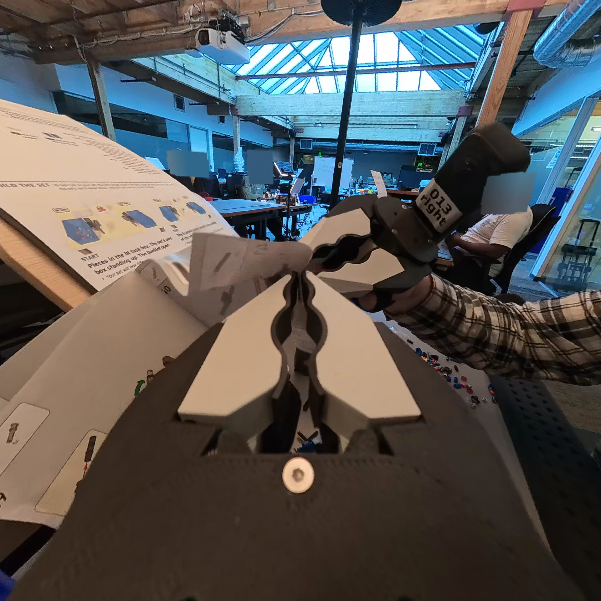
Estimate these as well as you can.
Let me know whether the instruction booklet near (247, 260) is farther from the camera than 26 centimeters.
No.
Let me know whether pixel (33, 346) is farther from the camera than 40 centimeters.
No.
Let me know whether pixel (280, 24) is farther from the camera than 200 centimeters.
Yes.
Let me know whether pixel (558, 507) is farther from the camera than 20 centimeters.
Yes.
Let me know whether pixel (182, 33) is farther from the camera than 790 centimeters.
No.
Let me know whether pixel (513, 411) is farther from the camera than 20 centimeters.
Yes.
